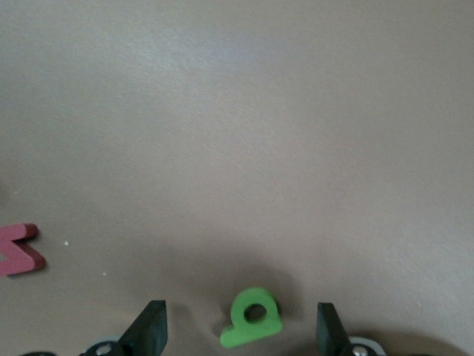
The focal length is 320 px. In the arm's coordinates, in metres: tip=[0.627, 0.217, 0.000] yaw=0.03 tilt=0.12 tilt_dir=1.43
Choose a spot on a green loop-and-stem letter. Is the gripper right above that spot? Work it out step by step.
Green loop-and-stem letter: pixel (253, 317)
Spot straight below the gripper: (244, 315)
Gap right in the image ~ 0.004 m
Gap up in the image ~ -0.002 m
Image right, in the arm's axes = (cos(yaw), sin(yaw)) = (cos(0.03), sin(0.03)) = (1.000, 0.030)
Image up, in the arm's axes = (-sin(yaw), cos(yaw)) = (-0.030, 1.000)
Move = gap right * image right + gap up * image up = 0.004 * (1.000, 0.030) + (-0.002) * (-0.030, 1.000) = (0.004, -0.002) m
Target = tip + move = (0.627, 0.217) + (0.004, -0.002) = (0.631, 0.215) m
Distance to move = sqrt(0.004**2 + (-0.002)**2) = 0.004 m
Lined up (within 0.02 m)? 0.004 < 0.02, so yes
